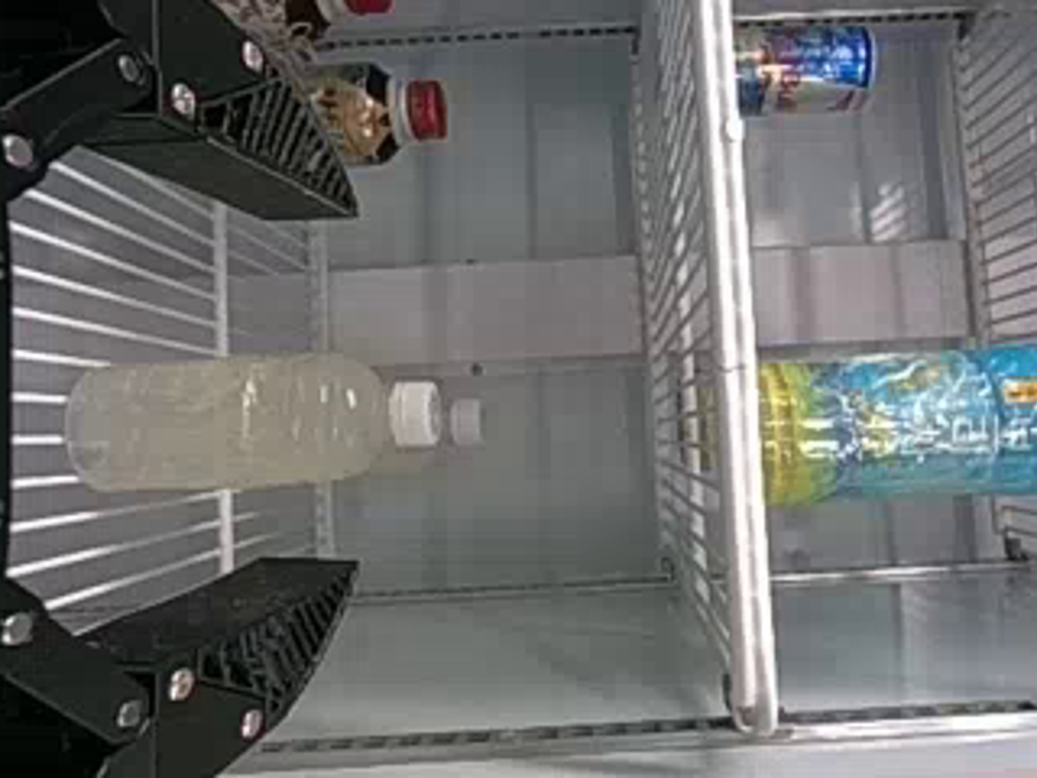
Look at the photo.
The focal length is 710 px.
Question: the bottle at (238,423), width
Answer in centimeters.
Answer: Somewhere near 5.8 cm.

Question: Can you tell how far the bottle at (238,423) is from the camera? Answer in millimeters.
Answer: Roughly 301 mm.

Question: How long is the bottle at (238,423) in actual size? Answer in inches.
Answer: I'd say 6.3 in.

